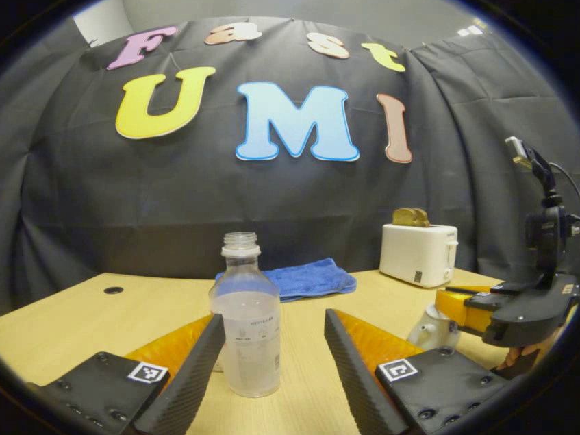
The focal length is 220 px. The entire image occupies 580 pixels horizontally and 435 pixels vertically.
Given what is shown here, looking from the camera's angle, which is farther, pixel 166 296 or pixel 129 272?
pixel 129 272

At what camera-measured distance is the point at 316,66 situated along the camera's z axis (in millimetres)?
659

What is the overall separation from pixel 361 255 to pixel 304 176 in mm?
343

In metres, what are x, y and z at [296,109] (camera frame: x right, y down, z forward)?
(0.030, -0.402, 0.637)

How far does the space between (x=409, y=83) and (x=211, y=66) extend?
35.15 inches

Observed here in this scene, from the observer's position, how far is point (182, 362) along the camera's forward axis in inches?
2.85

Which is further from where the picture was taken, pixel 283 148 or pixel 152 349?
pixel 283 148

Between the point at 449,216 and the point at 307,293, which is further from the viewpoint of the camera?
the point at 449,216

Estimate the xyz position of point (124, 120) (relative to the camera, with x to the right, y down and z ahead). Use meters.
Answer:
(-0.569, -0.397, 0.529)

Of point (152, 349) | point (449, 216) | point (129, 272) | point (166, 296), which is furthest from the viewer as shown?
point (449, 216)

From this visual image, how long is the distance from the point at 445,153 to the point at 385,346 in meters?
1.005

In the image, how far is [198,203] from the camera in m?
0.589

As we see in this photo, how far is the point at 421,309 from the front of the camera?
35.6 cm

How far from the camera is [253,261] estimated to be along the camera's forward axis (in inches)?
6.99

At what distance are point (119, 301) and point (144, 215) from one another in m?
0.308

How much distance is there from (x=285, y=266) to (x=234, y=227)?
203mm

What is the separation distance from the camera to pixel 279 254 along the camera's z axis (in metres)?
0.633

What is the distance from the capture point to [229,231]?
0.605 m

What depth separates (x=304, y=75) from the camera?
0.649 m

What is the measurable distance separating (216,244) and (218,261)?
5.9 cm

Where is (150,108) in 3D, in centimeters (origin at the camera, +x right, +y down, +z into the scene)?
(-47.0, -43.5, 55.2)

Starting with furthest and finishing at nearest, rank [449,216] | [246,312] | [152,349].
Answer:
[449,216] → [246,312] → [152,349]

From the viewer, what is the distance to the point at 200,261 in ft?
1.944
